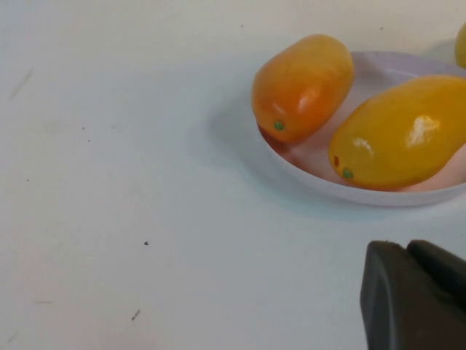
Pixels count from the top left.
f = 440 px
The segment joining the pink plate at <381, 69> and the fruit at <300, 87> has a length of 13.5cm.
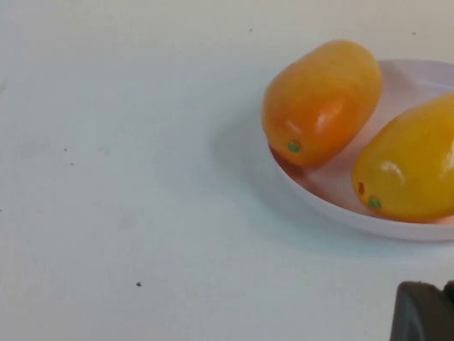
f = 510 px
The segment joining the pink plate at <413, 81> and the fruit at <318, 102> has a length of 13.5cm.
